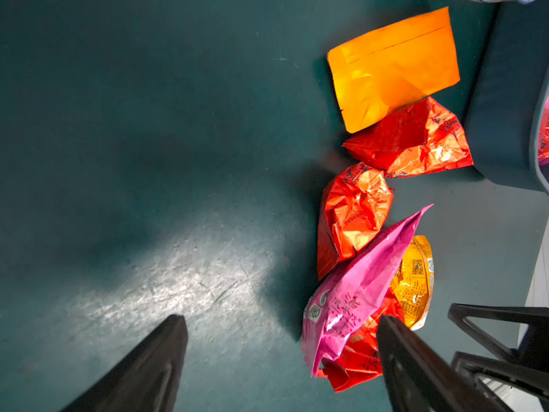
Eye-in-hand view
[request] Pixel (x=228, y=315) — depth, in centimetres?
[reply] 15.8 cm
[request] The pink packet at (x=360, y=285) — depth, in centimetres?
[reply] 15.5 cm
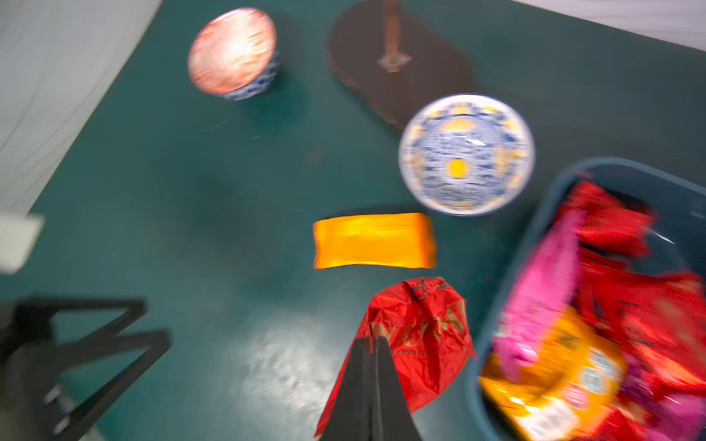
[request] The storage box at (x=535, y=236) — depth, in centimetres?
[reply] 21.6 cm
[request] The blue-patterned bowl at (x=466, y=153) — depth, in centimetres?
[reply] 28.1 cm
